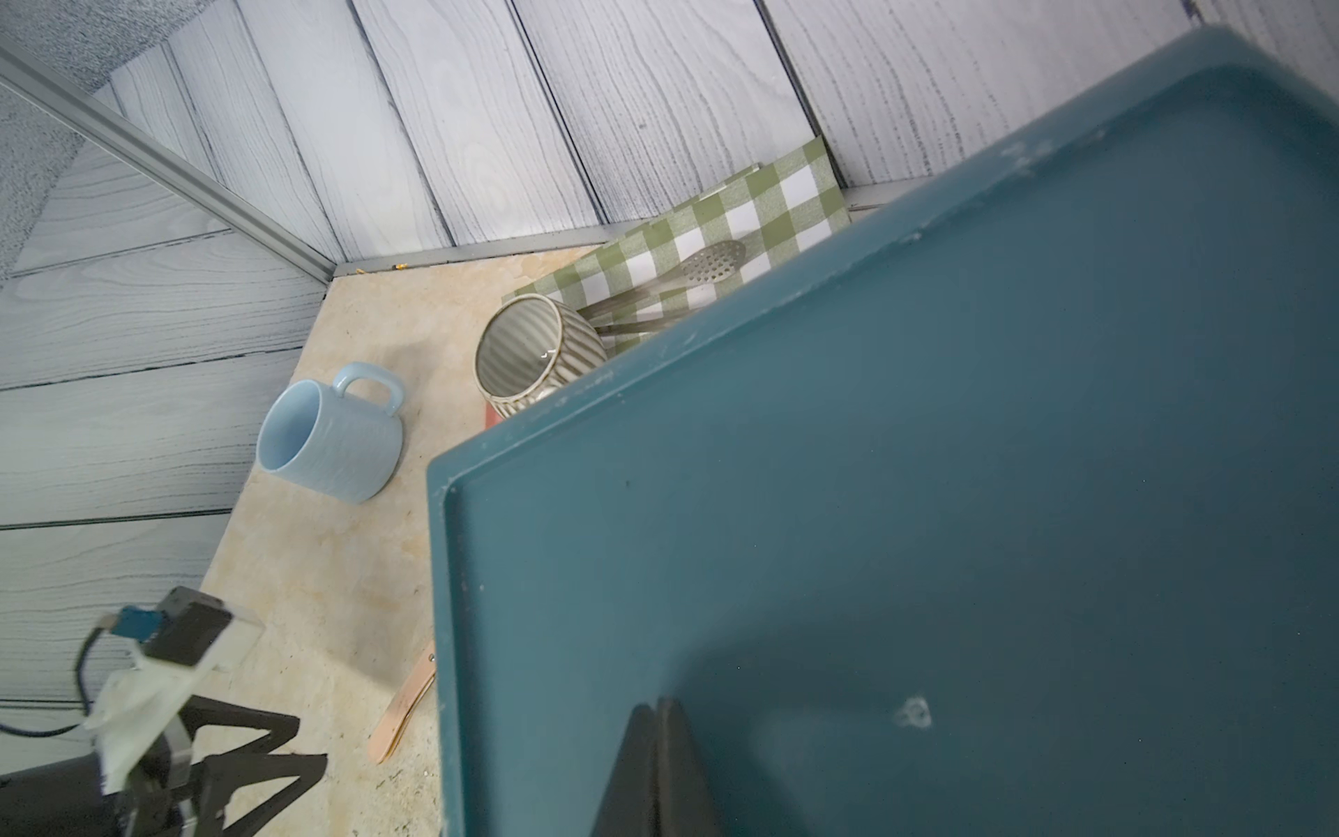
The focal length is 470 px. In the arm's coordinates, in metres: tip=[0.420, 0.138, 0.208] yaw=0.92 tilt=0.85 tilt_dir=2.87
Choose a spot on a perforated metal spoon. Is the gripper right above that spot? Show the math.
Perforated metal spoon: pixel (713, 260)
Spot straight below the gripper: (674, 697)
Offset right in the image ~ -0.057 m, after correcting for the viewing angle (in raw pixels, the point is right of the landing spot)
Offset up in the image ~ 0.275 m
Image right, in the arm's axes = (cos(yaw), sin(yaw)) = (cos(0.92), sin(0.92)) = (0.606, 0.796)
Image up, in the arm's axes = (-sin(yaw), cos(yaw)) = (-0.796, 0.606)
Move = offset right * image right + offset up * image up = -0.057 * (0.606, 0.796) + 0.275 * (-0.796, 0.606) = (-0.253, 0.121) m
New position = tip + move = (0.420, 0.138) + (-0.253, 0.121) = (0.167, 0.259) m
Length of the move = sqrt((-0.253)**2 + 0.121**2) = 0.280 m
Lined up (within 0.02 m)? 0.280 >= 0.02, so no
